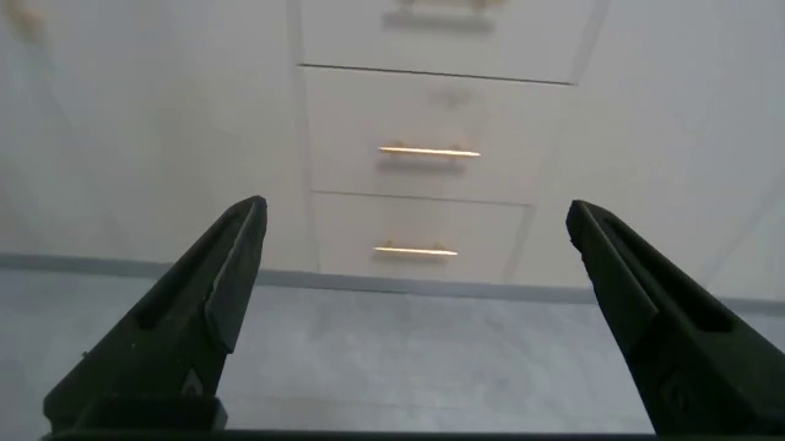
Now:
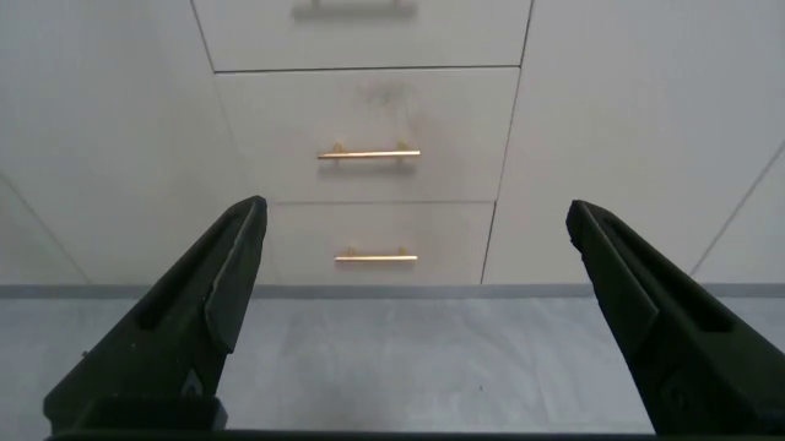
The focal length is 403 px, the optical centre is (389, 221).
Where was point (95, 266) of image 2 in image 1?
[137, 242]
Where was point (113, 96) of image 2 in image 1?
[200, 77]
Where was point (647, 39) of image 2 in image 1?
[683, 71]
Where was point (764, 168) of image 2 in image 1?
[768, 193]
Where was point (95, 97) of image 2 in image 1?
[183, 77]
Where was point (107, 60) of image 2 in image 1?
[204, 44]
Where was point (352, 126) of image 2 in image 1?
[416, 125]
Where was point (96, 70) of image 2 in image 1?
[191, 52]
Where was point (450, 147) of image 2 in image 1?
[500, 152]
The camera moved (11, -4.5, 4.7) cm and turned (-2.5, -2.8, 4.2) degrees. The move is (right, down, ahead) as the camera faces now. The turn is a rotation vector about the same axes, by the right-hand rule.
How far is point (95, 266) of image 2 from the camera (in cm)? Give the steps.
Same point in image 1: (137, 242)
Lens distortion: small
Without the rotation = (137, 242) rotated by (2.5, 2.8, -4.2) degrees = (166, 241)
Shift in x = 166 - 95 = 71 px
Pixels from centre = 166 - 389 = -223 px
Depth = (focal length * move right - pixels from centre * move ahead) / shift = (403 * 11 - (-223) * 4.7) / 71 = (4433 - (-1048.1)) / 71 = 5481.1 / 71 = 77.2 cm
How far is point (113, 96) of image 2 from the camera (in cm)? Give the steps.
Same point in image 1: (200, 77)
Lens distortion: small
Without the rotation = (200, 77) rotated by (2.5, 2.8, -4.2) degrees = (210, 74)
Shift in x = 210 - 113 = 97 px
Pixels from centre = 210 - 389 = -179 px
Depth = (focal length * move right - pixels from centre * move ahead) / shift = (403 * 11 - (-179) * 4.7) / 97 = (4433 - (-841.3)) / 97 = 5274.3 / 97 = 54.4 cm
